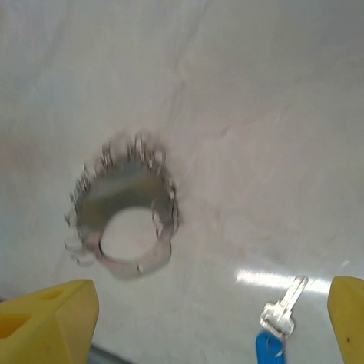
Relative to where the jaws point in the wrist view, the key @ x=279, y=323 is 0.12 meters down.
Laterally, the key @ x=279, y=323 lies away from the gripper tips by 0.05 meters right.
